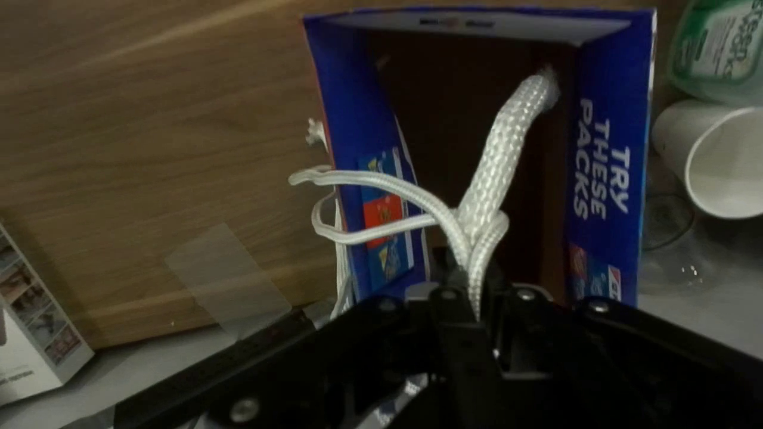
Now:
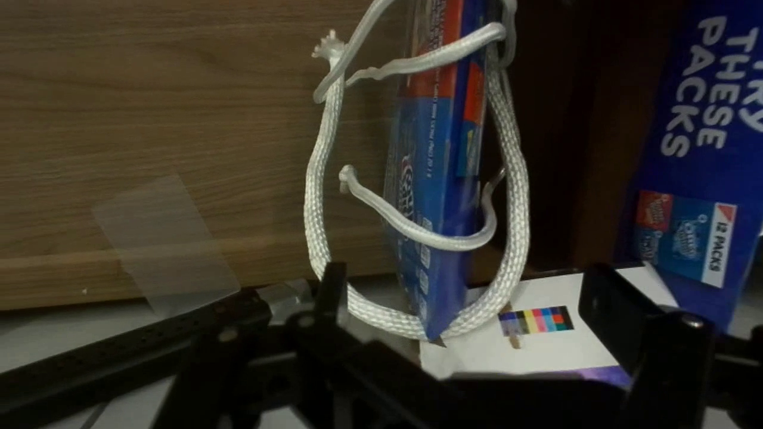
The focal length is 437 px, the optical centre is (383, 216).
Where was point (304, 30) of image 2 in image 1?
[299, 83]
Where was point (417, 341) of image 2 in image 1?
hidden
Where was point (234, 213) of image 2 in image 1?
[274, 246]
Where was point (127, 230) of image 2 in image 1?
[194, 272]
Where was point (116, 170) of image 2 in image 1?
[176, 226]
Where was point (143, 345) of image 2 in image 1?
[218, 368]
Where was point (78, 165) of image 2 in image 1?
[148, 227]
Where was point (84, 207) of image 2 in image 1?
[158, 258]
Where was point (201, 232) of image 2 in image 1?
[251, 265]
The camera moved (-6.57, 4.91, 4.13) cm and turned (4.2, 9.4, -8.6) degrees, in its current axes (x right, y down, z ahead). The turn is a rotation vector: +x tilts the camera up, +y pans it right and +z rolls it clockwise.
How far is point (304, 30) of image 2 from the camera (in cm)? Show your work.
Match in image 1: (299, 83)
Lens distortion: small
With the camera's turn undone = (299, 83) rotated by (-4.2, -9.4, 8.6) degrees = (244, 96)
Disparity in y = 96 - 30 = 66 px
Pixels from centre = 96 - 216 = -120 px
Depth = (focal length · move down - pixels from centre · move ahead) / disparity = (437 · 4.91 - (-120) · 4.13) / 66 = (2145.67 - (-495.6)) / 66 = 2641.27 / 66 = 40.0 cm
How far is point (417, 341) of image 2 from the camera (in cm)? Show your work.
Match in image 1: hidden, so can't triangulate
Depth ≈ 26.0 cm
